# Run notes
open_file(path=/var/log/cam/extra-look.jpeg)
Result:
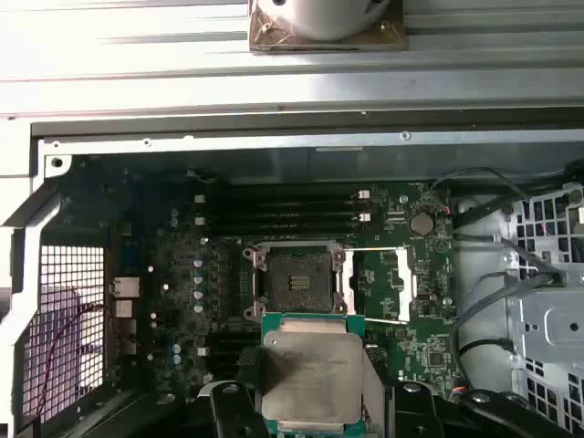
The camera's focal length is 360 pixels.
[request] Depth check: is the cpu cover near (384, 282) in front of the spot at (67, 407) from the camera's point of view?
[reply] No
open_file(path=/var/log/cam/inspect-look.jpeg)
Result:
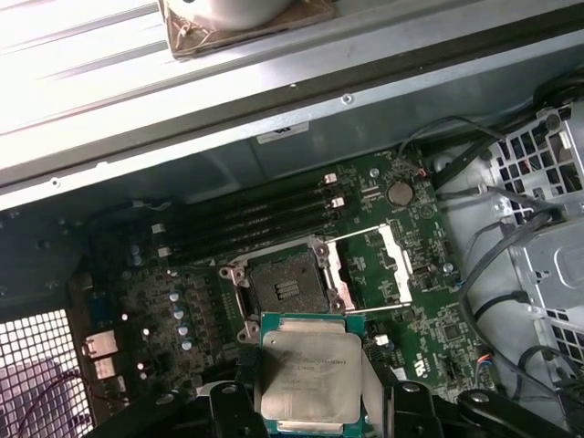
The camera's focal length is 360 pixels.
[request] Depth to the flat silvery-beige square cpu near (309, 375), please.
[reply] 6.1 inches
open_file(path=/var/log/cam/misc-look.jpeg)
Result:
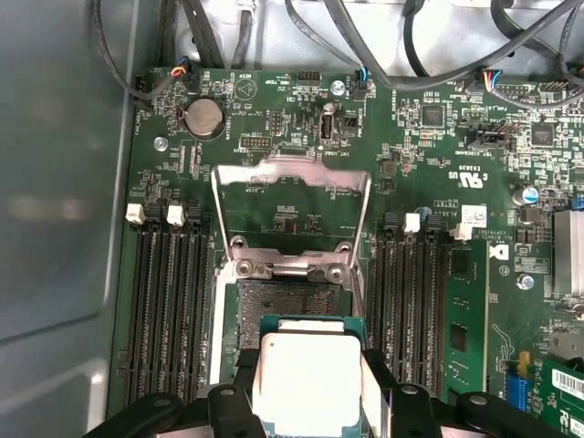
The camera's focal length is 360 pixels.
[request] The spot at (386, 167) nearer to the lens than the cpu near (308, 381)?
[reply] No
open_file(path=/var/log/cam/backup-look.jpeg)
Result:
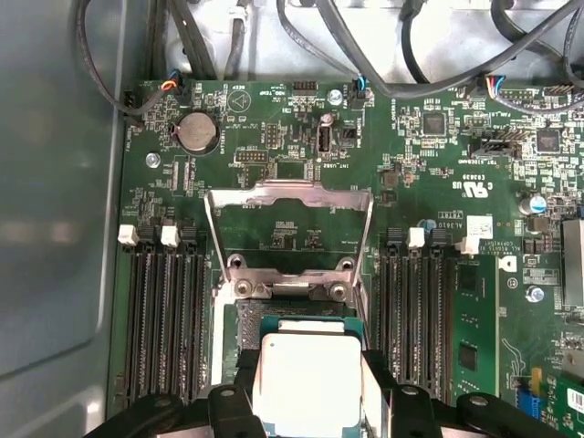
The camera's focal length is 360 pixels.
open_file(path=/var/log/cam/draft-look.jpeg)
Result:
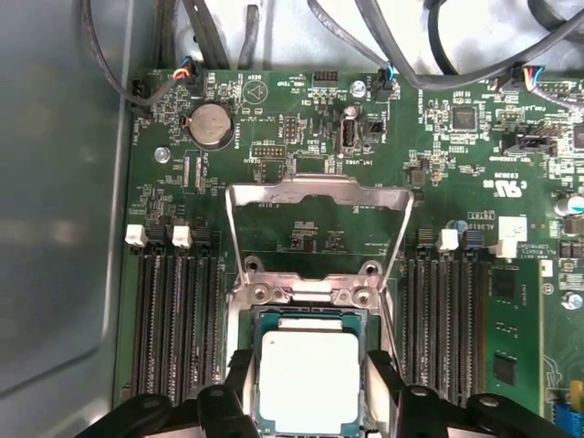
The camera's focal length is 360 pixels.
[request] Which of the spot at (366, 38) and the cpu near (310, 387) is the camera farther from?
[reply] The spot at (366, 38)
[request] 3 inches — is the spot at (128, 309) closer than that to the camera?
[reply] No
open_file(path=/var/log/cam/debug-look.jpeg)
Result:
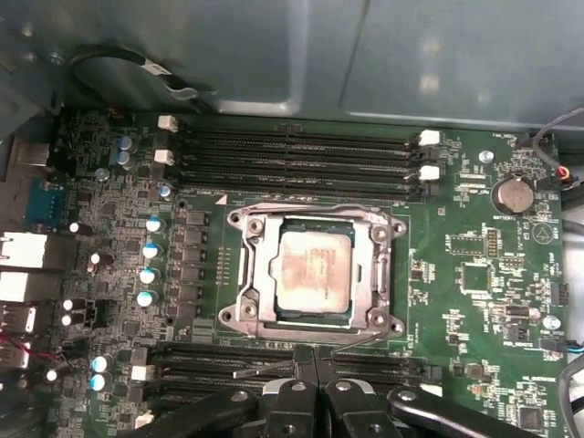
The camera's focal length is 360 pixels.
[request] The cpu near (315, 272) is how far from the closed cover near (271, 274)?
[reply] 0.9 inches
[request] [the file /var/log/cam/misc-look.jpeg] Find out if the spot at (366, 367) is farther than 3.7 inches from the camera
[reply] Yes
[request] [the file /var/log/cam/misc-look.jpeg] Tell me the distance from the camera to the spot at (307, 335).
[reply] 6.1 inches
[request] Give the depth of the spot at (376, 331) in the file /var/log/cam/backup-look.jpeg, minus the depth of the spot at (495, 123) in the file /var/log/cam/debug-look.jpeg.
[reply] -1.3 inches
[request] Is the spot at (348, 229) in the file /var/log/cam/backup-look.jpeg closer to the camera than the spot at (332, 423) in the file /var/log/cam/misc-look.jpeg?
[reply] No
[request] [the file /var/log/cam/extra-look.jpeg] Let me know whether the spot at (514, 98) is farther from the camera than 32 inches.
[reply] No
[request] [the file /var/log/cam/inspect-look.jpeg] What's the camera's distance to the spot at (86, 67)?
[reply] 13.8 inches
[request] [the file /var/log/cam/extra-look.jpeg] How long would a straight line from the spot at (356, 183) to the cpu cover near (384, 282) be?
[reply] 3.7 inches
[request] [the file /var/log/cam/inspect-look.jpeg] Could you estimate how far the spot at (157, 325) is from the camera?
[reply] 12.0 inches
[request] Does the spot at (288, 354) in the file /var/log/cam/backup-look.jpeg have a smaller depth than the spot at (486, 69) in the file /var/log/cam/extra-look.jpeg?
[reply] Yes
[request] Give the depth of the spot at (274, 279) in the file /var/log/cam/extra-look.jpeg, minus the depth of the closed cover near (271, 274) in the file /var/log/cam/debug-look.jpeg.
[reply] 5.2 inches
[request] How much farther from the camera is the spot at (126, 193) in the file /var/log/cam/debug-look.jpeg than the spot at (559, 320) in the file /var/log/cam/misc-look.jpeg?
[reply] 1.2 inches
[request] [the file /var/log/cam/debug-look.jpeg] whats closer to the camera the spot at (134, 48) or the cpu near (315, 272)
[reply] The spot at (134, 48)
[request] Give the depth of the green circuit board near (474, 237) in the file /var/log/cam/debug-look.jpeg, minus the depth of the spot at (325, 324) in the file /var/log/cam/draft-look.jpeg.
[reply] 1.9 inches
